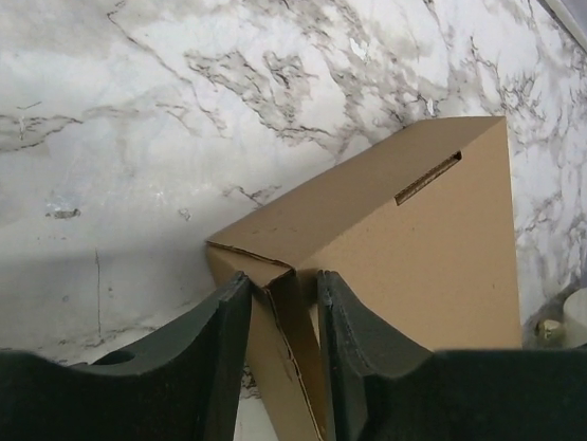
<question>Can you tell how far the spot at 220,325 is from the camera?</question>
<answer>0.095 m</answer>
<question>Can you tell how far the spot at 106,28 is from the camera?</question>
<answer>0.153 m</answer>
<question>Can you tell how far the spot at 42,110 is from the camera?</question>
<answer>0.142 m</answer>
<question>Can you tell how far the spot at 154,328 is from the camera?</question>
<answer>0.175 m</answer>
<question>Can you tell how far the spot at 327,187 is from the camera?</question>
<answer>0.210 m</answer>
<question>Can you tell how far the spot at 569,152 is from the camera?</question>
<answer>0.534 m</answer>
